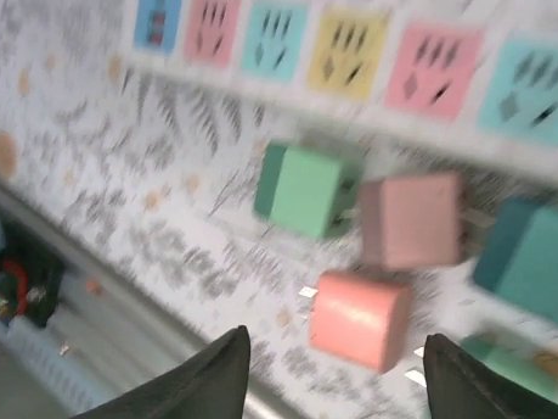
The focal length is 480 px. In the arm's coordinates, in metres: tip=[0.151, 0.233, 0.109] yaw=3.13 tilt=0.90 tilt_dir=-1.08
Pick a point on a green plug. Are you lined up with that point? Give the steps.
Green plug: at (309, 191)
Going straight down, the gripper lands at: (443, 301)
Offset right in the image ≈ -0.059 m
Offset up in the image ≈ 0.052 m
Image right, in the arm's axes = (cos(yaw), sin(yaw)) = (cos(3.13), sin(3.13)) = (-1.000, 0.012)
Image up, in the arm's axes = (-sin(yaw), cos(yaw)) = (-0.012, -1.000)
Move = offset right · image right + offset up · image up = -0.059 · (-1.000, 0.012) + 0.052 · (-0.012, -1.000) = (0.058, -0.053) m
Goal = tip + move = (0.151, 0.233) + (0.058, -0.053) = (0.209, 0.180) m
Length of the move = √(0.058² + (-0.053)²) = 0.079 m
Lined up (within 0.02 m)? 0.079 ≥ 0.02, so no
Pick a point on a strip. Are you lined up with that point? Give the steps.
Strip: at (364, 51)
Going straight down, the gripper lands at: (443, 301)
Offset right in the image ≈ -0.026 m
Offset up in the image ≈ 0.111 m
Image right, in the arm's axes = (cos(yaw), sin(yaw)) = (cos(3.13), sin(3.13)) = (-1.000, 0.012)
Image up, in the arm's axes = (-sin(yaw), cos(yaw)) = (-0.012, -1.000)
Move = offset right · image right + offset up · image up = -0.026 · (-1.000, 0.012) + 0.111 · (-0.012, -1.000) = (0.025, -0.111) m
Goal = tip + move = (0.151, 0.233) + (0.025, -0.111) = (0.176, 0.122) m
Length of the move = √(0.025² + (-0.111)²) = 0.114 m
Lined up (within 0.02 m)? 0.114 ≥ 0.02, so no
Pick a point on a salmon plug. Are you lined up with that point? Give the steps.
Salmon plug: at (360, 317)
Going straight down, the gripper lands at: (443, 301)
Offset right in the image ≈ -0.030 m
Offset up in the image ≈ -0.006 m
Image right, in the arm's axes = (cos(yaw), sin(yaw)) = (cos(3.13), sin(3.13)) = (-1.000, 0.012)
Image up, in the arm's axes = (-sin(yaw), cos(yaw)) = (-0.012, -1.000)
Move = offset right · image right + offset up · image up = -0.030 · (-1.000, 0.012) + (-0.006) · (-0.012, -1.000) = (0.030, 0.006) m
Goal = tip + move = (0.151, 0.233) + (0.030, 0.006) = (0.181, 0.239) m
Length of the move = √(0.030² + 0.006²) = 0.031 m
Lined up (within 0.02 m)? 0.031 ≥ 0.02, so no
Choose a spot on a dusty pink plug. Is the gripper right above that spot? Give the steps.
Dusty pink plug: at (410, 219)
Going straight down, the gripper lands at: (443, 301)
Offset right in the image ≈ -0.006 m
Offset up in the image ≈ 0.039 m
Image right, in the arm's axes = (cos(yaw), sin(yaw)) = (cos(3.13), sin(3.13)) = (-1.000, 0.012)
Image up, in the arm's axes = (-sin(yaw), cos(yaw)) = (-0.012, -1.000)
Move = offset right · image right + offset up · image up = -0.006 · (-1.000, 0.012) + 0.039 · (-0.012, -1.000) = (0.006, -0.039) m
Goal = tip + move = (0.151, 0.233) + (0.006, -0.039) = (0.157, 0.194) m
Length of the move = √(0.006² + (-0.039)²) = 0.039 m
Lined up (within 0.02 m)? 0.039 ≥ 0.02, so no
